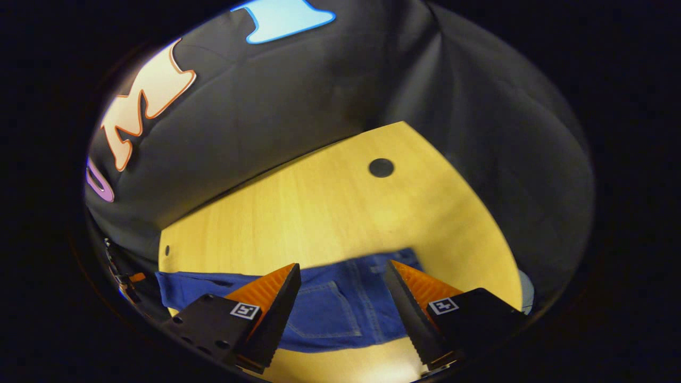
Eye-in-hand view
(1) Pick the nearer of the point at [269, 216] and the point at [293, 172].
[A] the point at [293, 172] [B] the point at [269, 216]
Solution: B
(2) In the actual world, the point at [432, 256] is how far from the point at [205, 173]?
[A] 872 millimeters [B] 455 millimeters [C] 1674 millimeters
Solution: B
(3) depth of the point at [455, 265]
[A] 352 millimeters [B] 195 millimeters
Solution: B
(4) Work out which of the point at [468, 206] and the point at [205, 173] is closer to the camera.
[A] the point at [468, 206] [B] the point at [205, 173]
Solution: A
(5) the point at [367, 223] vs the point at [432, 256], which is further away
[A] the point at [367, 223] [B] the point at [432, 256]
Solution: A
